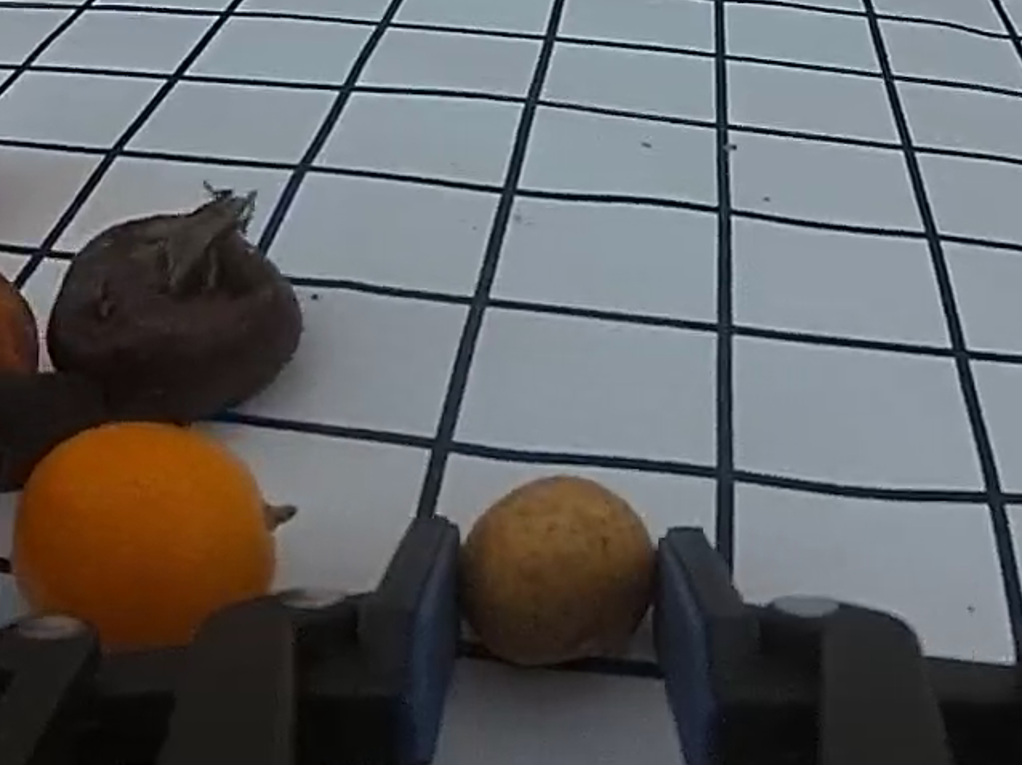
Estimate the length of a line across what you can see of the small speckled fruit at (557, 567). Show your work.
True span ≈ 2.3 cm
Opposite edges: (557, 477), (557, 663)
Apparent span = 663 - 477 = 186 px
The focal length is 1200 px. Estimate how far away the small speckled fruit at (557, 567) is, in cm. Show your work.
Distance = focal length × true span / apparent span = 1200 × 2.3 / 186 = 14.8 cm
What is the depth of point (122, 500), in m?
0.147
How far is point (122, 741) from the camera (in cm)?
8.5
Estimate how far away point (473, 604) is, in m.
0.140
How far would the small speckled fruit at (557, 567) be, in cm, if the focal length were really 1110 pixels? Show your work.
Distance = focal length × true span / apparent span = 1110 × 2.3 / 186 = 13.7 cm
